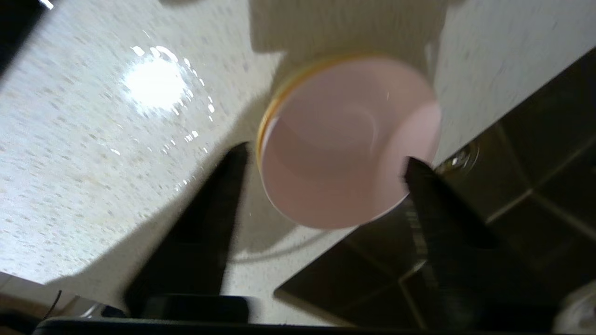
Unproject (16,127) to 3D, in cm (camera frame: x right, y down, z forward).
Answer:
(-18.6, -2.9, 19.8)

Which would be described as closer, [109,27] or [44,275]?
[109,27]

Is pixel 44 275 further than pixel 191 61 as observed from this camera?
Yes

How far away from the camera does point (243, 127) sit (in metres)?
0.229

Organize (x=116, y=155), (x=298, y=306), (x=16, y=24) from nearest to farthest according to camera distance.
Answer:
(x=16, y=24) → (x=116, y=155) → (x=298, y=306)

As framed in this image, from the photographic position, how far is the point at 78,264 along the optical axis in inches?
10.63

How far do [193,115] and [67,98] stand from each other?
0.254ft

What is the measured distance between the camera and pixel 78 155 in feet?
0.707

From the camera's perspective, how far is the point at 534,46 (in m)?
0.245

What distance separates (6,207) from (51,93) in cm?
10.6

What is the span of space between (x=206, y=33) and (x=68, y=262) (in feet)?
0.772

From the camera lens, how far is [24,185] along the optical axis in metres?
0.220

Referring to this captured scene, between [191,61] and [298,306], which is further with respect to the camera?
[298,306]

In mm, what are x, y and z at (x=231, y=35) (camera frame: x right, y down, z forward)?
(-44, -87, 193)

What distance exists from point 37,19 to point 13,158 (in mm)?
100

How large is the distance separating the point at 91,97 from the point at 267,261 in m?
0.210

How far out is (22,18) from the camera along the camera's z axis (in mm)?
165

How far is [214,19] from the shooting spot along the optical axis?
18.6 centimetres

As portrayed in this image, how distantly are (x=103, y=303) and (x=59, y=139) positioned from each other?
0.186 meters

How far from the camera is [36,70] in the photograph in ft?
0.598

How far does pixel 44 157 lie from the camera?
0.212 meters

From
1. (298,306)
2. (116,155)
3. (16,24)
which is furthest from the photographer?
(298,306)

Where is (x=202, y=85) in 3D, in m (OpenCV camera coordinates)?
(-0.066, -0.059, 0.206)
